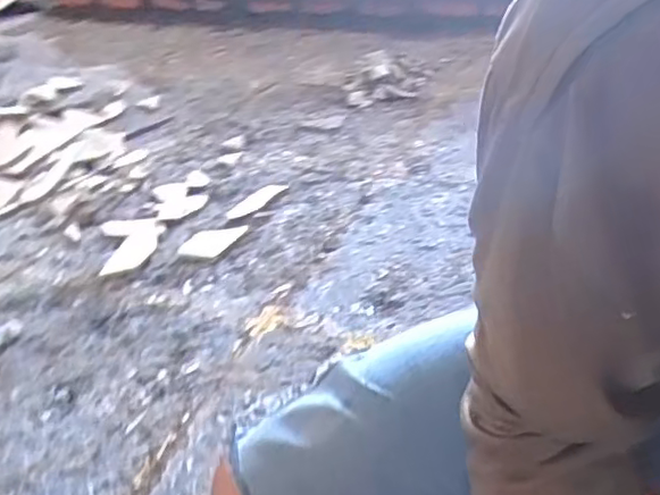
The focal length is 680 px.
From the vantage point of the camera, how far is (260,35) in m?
2.586

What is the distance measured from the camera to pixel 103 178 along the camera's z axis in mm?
1536

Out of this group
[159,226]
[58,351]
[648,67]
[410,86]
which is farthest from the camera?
[410,86]

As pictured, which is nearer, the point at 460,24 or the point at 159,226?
the point at 159,226

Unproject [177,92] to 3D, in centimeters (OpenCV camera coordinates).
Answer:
(-44.5, -45.4, 202.6)

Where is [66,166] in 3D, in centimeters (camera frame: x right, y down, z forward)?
(-59.9, -18.5, 158.9)

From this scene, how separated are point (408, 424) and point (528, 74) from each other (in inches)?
12.71

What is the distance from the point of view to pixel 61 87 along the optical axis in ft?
6.156

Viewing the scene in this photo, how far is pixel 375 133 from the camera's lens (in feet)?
5.359

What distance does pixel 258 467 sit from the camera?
1.591ft

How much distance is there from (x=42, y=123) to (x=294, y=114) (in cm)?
63.1

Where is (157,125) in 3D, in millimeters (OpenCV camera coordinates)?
(-448, -317, 1801)

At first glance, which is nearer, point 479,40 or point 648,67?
point 648,67

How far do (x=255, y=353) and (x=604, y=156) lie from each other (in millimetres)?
818

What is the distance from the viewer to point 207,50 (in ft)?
7.960

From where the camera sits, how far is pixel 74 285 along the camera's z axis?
1182 millimetres

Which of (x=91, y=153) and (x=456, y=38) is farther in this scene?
(x=456, y=38)

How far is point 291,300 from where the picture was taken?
1.081 meters

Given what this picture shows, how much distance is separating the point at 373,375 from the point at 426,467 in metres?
0.076

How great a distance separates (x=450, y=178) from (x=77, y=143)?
89.7cm

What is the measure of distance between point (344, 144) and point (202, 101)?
0.567 meters

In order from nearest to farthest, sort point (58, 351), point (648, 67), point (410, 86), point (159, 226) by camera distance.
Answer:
point (648, 67) → point (58, 351) → point (159, 226) → point (410, 86)

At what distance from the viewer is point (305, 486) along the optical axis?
18.38 inches
